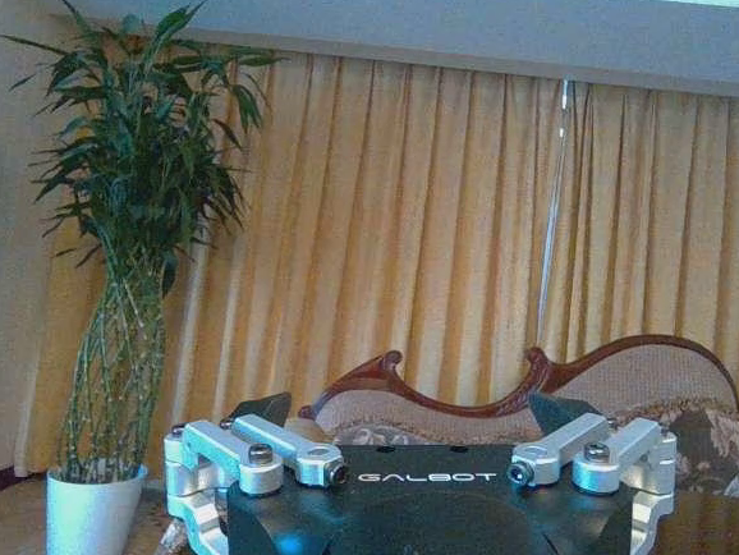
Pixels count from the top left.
Input: What's the distance from my viewpoint to the spot at (634,261)?
(A) 11.03 m
(B) 23.23 m
(C) 2.49 m
(D) 5.24 m
Output: C
Input: I want to know how far the spot at (361,344) is from the camera.
(A) 1.60 m
(B) 2.48 m
Output: B
Input: Of the two, the spot at (292,296) and the spot at (141,365), which one is farther back?
(A) the spot at (141,365)
(B) the spot at (292,296)
Output: B
